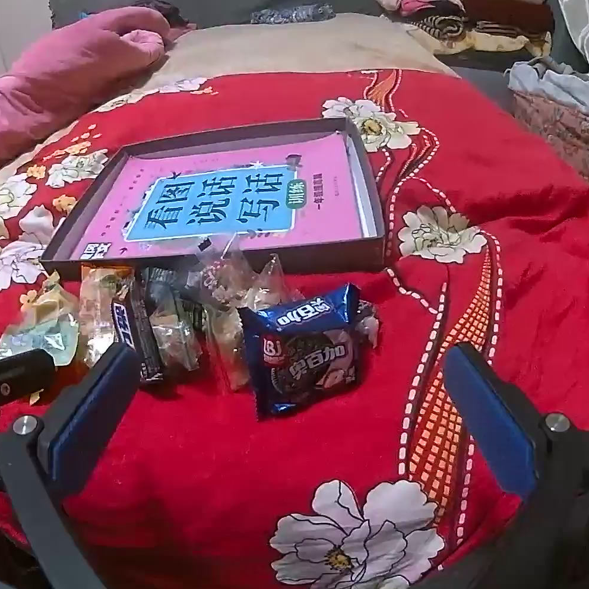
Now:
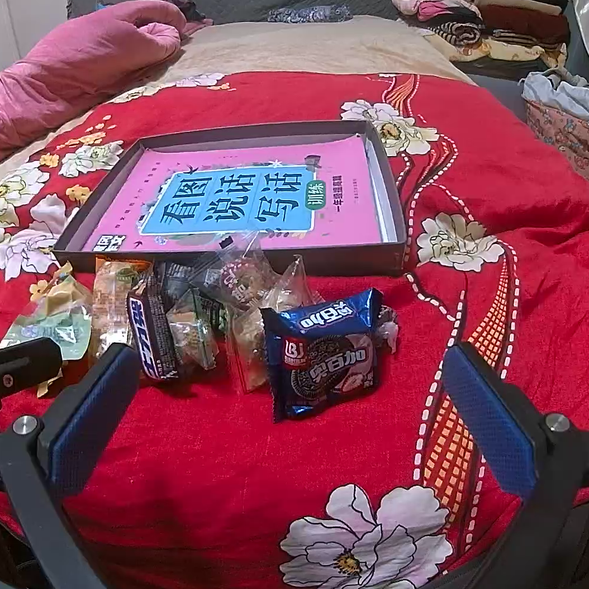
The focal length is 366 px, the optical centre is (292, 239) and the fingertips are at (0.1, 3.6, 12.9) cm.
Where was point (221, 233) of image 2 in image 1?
[203, 236]
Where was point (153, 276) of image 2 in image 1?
[135, 282]
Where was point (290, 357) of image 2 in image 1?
[268, 355]
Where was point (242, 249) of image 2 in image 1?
[220, 251]
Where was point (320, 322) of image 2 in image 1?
[297, 319]
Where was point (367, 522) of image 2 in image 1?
[354, 517]
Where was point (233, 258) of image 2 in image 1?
[212, 260]
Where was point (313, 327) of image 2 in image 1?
[290, 324]
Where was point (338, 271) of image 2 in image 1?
[318, 268]
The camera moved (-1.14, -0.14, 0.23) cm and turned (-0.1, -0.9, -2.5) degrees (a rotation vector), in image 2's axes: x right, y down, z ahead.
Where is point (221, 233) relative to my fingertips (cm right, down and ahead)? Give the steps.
Same point in image 1: (203, 236)
Lens distortion: small
With the camera's turn undone = (203, 236) rotated by (0.1, 0.9, 2.5) degrees = (209, 232)
Parallax in x = 209 - 221 = -12 px
Pixels from centre = 209 - 292 = -83 px
Depth = (focal length · move right - pixels from centre · move ahead) / parallax = (366 · (-1.14) - (-83) · 0.23) / (-12) = (-417.24 - (-19.09)) / (-12) = -398.15 / (-12) = 33.2 cm
Right of the camera ≈ -6.6 cm
Down from the camera ≈ -0.6 cm
From the fingertips = (right, down, depth) - fingertips = (-6.6, -0.6, 33.2) - (0.1, 3.6, 12.9) = (-6.7, -4.2, 20.3) cm
If I closed now, would that point be between the fingertips? no
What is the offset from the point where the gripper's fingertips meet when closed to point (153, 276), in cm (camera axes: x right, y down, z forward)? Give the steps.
Same point in image 1: (135, 282)
Lens distortion: too large to triangulate
Depth by eye ≈ 22.2 cm
Right of the camera ≈ -8.9 cm
Down from the camera ≈ 2.4 cm
From the fingertips = (right, down, depth) - fingertips = (-8.9, 2.4, 22.2) - (0.1, 3.6, 12.9) = (-9.0, -1.2, 9.3) cm
If I closed now, would that point be between the fingertips? no
